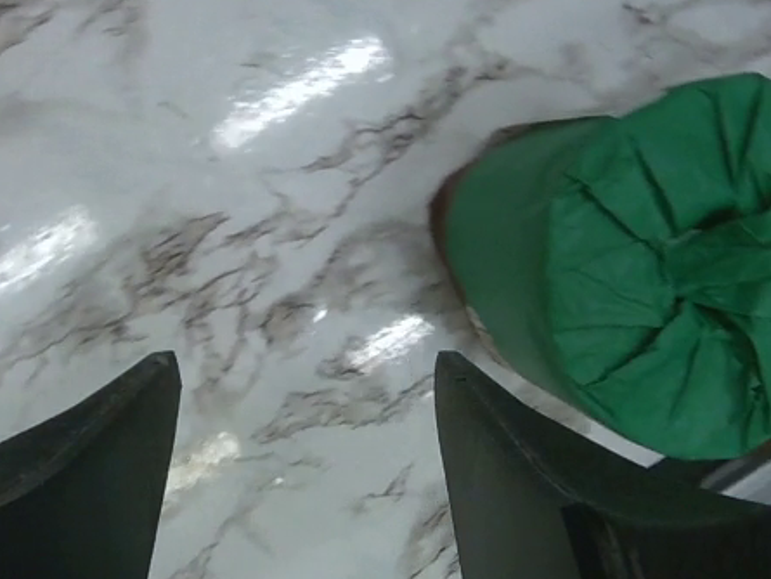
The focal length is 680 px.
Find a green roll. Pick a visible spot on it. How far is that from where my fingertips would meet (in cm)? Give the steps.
Where the fingertips would meet: at (304, 373), depth ~ 14.9 cm
Green roll: at (657, 260), depth ~ 20.3 cm
Forward = object depth - fingertip depth = 20.3 - 14.9 = 5.4 cm
Right of the fingertips ~ 10.4 cm
Down from the fingertips ~ -2.6 cm
Total distance = sqrt(forward**2 + right**2 + down**2) = sqrt(5.4**2 + 10.4**2 + (-2.6)**2) = 12.0 cm
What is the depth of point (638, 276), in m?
0.202
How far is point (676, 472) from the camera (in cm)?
33.8
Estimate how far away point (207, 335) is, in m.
0.297
